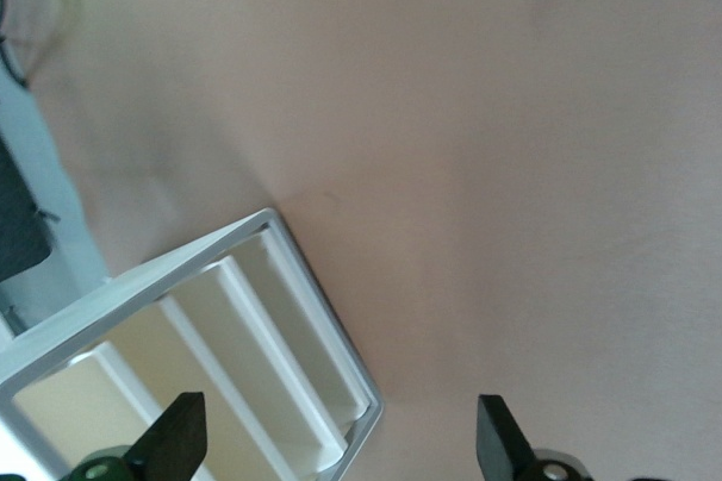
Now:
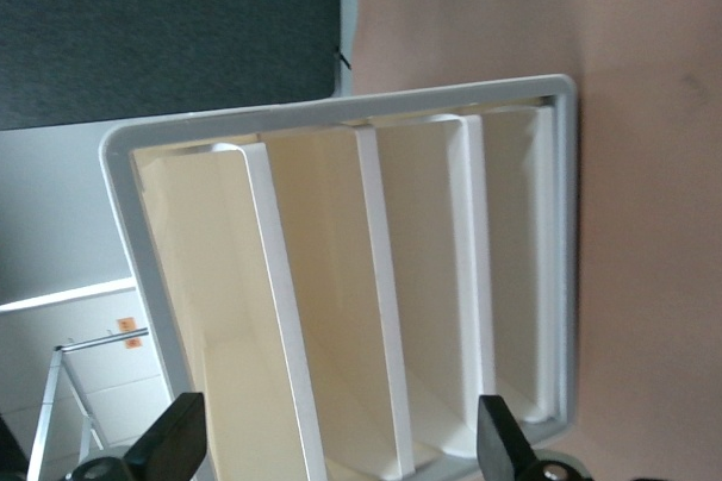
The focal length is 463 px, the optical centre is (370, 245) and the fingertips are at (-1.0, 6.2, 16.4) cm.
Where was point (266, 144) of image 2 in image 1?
[108, 341]
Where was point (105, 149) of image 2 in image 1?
out of view
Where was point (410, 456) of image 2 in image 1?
out of view
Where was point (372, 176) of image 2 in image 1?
[184, 324]
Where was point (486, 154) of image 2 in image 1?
[244, 272]
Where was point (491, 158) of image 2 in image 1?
[248, 273]
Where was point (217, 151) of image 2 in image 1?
[73, 364]
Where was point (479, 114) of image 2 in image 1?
[229, 254]
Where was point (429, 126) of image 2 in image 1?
[202, 276]
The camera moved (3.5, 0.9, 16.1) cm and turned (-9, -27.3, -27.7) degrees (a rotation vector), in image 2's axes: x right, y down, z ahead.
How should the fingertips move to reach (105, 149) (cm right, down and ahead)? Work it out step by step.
Same point in image 1: out of view, so can't triangulate
Depth by eye ≈ 21.3 cm
Right of the camera = (x - centre x) · depth / focal length = (105 - 370) · 21.3 / 463 = -12.2 cm
Down from the camera = (y - centre y) · depth / focal length = (149 - 245) · 21.3 / 463 = -4.4 cm
Offset = (right, down, depth) - fingertips = (-12.2, -4.4, 21.3) - (-1.0, 6.2, 16.4) = (-11.2, -10.6, 4.9) cm
Is that point where the fingertips would close? no
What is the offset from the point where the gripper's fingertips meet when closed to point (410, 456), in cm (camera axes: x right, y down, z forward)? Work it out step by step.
Same point in image 1: out of view, so can't triangulate
Depth by eye ≈ 33.5 cm
Right of the camera = (x - centre x) · depth / focal length = (410 - 370) · 33.5 / 463 = 2.9 cm
Down from the camera = (y - centre y) · depth / focal length = (456 - 245) · 33.5 / 463 = 15.3 cm
Offset = (right, down, depth) - fingertips = (2.9, 15.3, 33.5) - (-1.0, 6.2, 16.4) = (3.9, 9.1, 17.1) cm
Is that point where the fingertips would close? no
